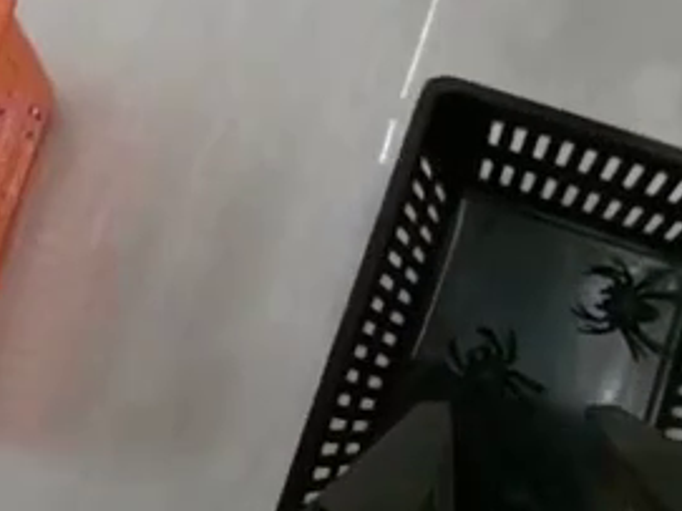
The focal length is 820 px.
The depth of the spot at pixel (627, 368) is 250 mm.
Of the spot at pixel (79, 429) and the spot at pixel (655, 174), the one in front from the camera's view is the spot at pixel (655, 174).
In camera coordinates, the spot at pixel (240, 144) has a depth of 282 mm.
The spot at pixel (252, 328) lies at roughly 271 mm from the camera.
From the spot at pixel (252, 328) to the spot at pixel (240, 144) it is 62 mm.
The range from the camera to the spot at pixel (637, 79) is 269 mm.
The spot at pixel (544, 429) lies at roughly 250 mm from the camera.
